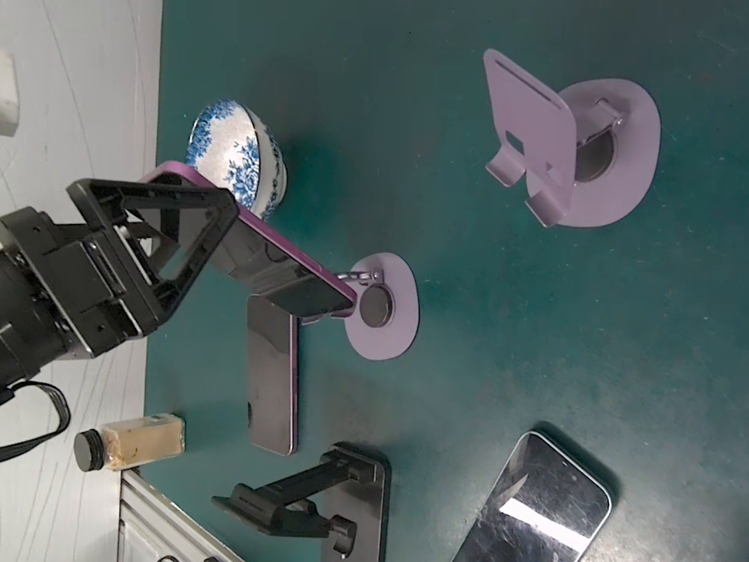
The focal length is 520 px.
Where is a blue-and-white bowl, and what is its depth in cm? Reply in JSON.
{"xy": [235, 149], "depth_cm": 46.5}
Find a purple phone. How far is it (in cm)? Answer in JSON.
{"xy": [260, 259], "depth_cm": 34.1}
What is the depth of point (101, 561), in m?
0.735
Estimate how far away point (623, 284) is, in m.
0.325
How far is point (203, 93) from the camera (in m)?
0.594
